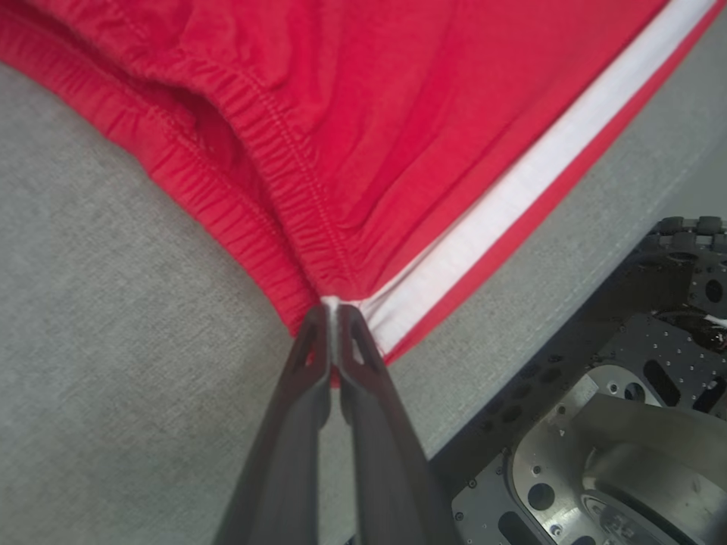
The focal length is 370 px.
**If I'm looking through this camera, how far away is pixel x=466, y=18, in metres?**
0.155 m

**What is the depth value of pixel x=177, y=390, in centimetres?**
12.0 cm

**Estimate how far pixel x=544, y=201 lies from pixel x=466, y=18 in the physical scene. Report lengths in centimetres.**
8.1 cm

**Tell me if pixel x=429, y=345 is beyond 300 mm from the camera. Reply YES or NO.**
NO

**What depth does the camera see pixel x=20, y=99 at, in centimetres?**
10.9 cm

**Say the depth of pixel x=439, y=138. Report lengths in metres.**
0.148 m

